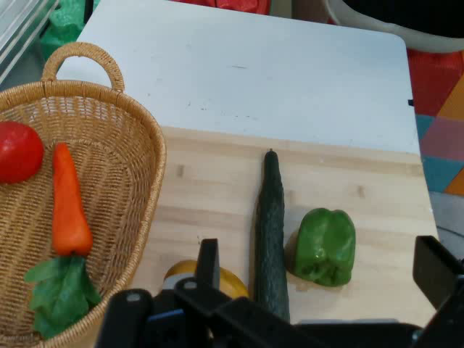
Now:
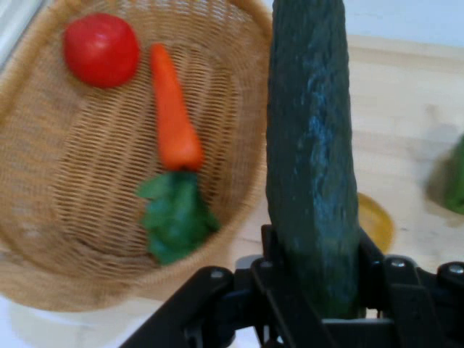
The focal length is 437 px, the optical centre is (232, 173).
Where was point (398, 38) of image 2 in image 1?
[268, 137]
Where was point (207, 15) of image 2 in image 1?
[107, 119]
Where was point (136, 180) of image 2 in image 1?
[31, 264]
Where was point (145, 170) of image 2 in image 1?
[40, 255]
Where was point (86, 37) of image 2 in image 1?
out of view
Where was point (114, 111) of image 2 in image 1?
[17, 203]
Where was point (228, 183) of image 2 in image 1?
[113, 264]
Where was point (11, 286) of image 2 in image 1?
out of view
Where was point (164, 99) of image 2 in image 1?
[60, 192]
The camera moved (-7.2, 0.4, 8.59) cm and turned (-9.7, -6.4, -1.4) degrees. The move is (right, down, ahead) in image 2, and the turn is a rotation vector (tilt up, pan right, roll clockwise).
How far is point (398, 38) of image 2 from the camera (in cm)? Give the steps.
Match in image 1: (268, 137)
Lens distortion: small
Corrected for the turn = (268, 137) rotated by (9.7, 6.4, 1.4) degrees = (322, 61)
Parallax in x = 322 - 398 = -76 px
Pixels from centre = 322 - 232 = 90 px
Depth = (focal length * move right - pixels from centre * move ahead) / parallax = (437 * (-7.2) - 90 * 8.59) / (-76) = (-3146.4 - 773.1) / (-76) = -3919.5 / (-76) = 51.6 cm
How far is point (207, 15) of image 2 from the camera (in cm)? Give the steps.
Match in image 1: (107, 119)
Lens distortion: small
Corrected for the turn = (107, 119) rotated by (9.7, 6.4, 1.4) degrees = (157, 41)
Parallax in x = 157 - 207 = -50 px
Pixels from centre = 157 - 232 = -75 px
Depth = (focal length * move right - pixels from centre * move ahead) / parallax = (437 * (-7.2) - (-75) * 8.59) / (-50) = (-3146.4 - (-644.25)) / (-50) = -2502.15 / (-50) = 50.0 cm
